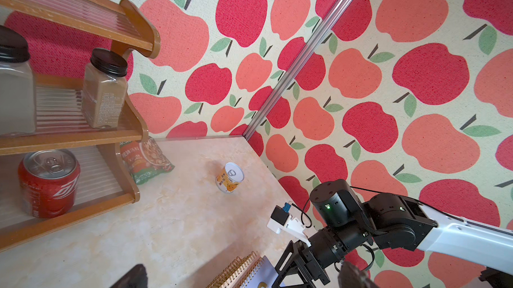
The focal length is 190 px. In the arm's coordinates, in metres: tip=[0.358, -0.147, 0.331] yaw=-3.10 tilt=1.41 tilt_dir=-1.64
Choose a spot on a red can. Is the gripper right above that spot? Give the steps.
Red can: at (49, 170)
Spot straight below the gripper: below the picture
Gap right in the picture ~ -0.187 m
Gap up in the picture ~ 0.159 m
Picture right, in the arm's axes = (cos(yaw), sin(yaw)) = (cos(-3.10), sin(-3.10)) = (-0.999, -0.042)
Picture up, in the arm's axes = (-sin(yaw), cos(yaw)) = (0.042, -0.999)
Move = gap right * picture right + gap up * picture up = -0.187 * (-0.999, -0.042) + 0.159 * (0.042, -0.999) = (0.193, -0.151) m
New position = tip + move = (0.358, -0.147) + (0.193, -0.151) = (0.551, -0.298) m
Length of the move = sqrt(0.193**2 + (-0.151)**2) = 0.245 m
Lined up (within 0.02 m)? 0.245 >= 0.02, so no
